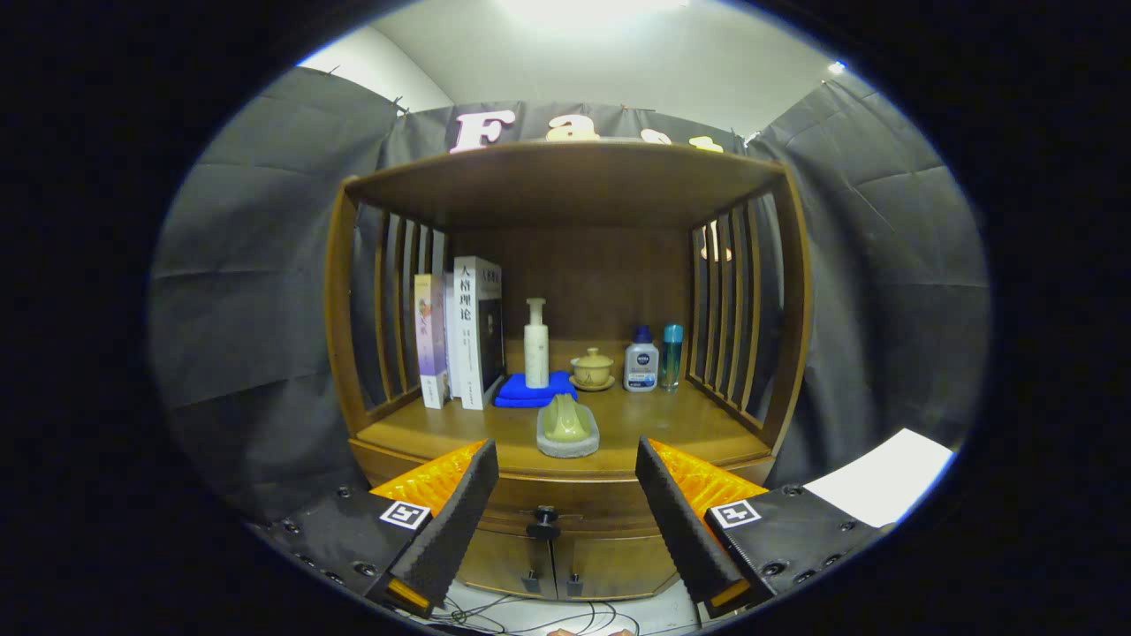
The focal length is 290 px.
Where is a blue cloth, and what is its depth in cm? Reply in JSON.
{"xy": [516, 396], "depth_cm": 44.7}
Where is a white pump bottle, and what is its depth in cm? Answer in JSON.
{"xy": [535, 332], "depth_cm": 50.1}
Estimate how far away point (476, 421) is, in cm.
38.2
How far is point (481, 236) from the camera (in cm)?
58.8
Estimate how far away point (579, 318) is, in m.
0.600
